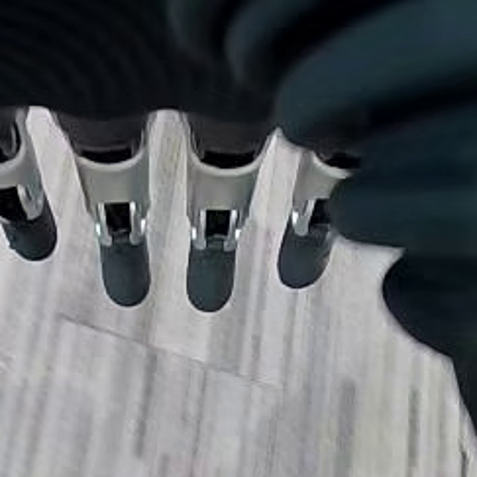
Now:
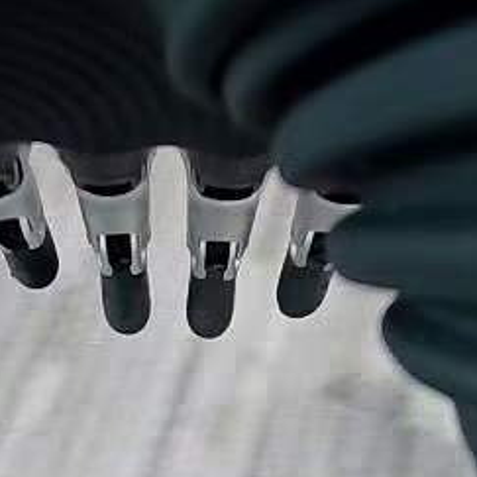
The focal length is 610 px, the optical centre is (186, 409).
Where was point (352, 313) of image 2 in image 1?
[77, 261]
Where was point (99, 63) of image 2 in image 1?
on the gripper
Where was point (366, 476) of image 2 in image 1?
[99, 432]
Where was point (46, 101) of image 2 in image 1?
on the gripper
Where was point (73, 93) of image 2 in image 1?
on the gripper
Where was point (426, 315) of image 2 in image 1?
on the gripper
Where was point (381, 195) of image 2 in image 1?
on the gripper
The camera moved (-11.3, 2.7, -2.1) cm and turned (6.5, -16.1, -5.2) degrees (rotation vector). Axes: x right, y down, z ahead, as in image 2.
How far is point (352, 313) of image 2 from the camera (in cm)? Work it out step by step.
Match in image 1: (77, 261)
Lens distortion: small
With the camera's turn undone = (77, 261) rotated by (-6.5, 16.1, 5.2) degrees = (261, 333)
Disparity in x = 261 - 352 = -91 px
Pixels from centre = 261 - 186 = 75 px
Depth = (focal length · move right - pixels from centre · move ahead) / disparity = (610 · (-11.3) - 75 · (-2.1)) / (-91) = (-6893 - (-157.5)) / (-91) = -6735.5 / (-91) = 74.0 cm
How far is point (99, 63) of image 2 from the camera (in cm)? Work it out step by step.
Match in image 1: it moves with the camera, so can't triangulate
Depth by eye ≈ 7.2 cm
